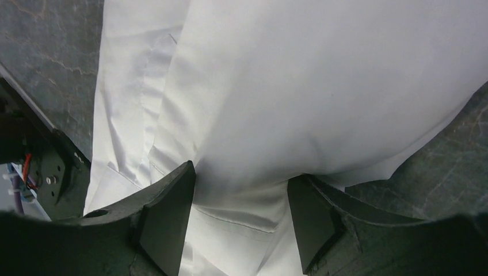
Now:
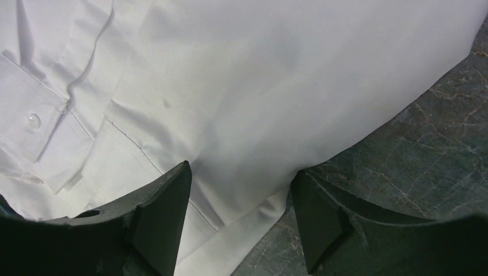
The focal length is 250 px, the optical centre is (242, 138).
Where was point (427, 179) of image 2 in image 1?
[448, 190]
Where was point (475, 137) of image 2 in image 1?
out of view
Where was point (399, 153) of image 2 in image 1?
[406, 164]
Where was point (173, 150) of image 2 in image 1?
hidden
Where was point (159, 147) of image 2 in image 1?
hidden
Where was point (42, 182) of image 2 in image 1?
hidden
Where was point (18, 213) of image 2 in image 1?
hidden
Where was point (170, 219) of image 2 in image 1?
on the gripper
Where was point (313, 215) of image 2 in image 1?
on the gripper
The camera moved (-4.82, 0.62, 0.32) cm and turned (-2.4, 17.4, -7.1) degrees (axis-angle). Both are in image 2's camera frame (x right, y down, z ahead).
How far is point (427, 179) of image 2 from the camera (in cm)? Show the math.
In image 1: (448, 190)
Lens distortion: small
With the camera's turn undone = (448, 190) rotated by (2.4, -17.4, 7.1) degrees = (337, 188)
Parallax in x = 337 - 427 = -90 px
Pixels from centre = 337 - 242 = 95 px
Depth = (focal length × move right - pixels from centre × move ahead) / parallax = (250 × (-4.82) - 95 × 0.32) / (-90) = (-1205 - 30.4) / (-90) = -1235.4 / (-90) = 13.7 cm
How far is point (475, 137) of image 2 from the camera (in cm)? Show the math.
In image 1: out of view, so can't triangulate
Depth ≈ 12.9 cm
